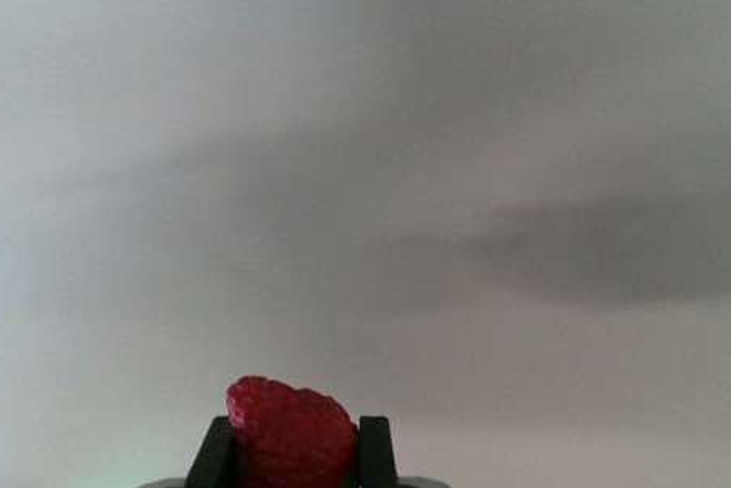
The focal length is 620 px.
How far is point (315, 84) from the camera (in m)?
0.185
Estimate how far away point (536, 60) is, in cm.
15.7
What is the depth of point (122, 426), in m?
0.363
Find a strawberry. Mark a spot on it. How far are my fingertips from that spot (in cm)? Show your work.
Where the fingertips would meet: at (300, 448), depth ≈ 16.4 cm
Strawberry: at (296, 437), depth ≈ 14.1 cm
Forward = object depth − fingertip depth = 14.1 − 16.4 = -2.3 cm
Right of the fingertips ≈ 0.1 cm
Down from the fingertips ≈ -1.1 cm
Straight-line distance = √(forward² + right² + down²) = √((-2.3)² + 0.1² + (-1.1)²) = 2.6 cm
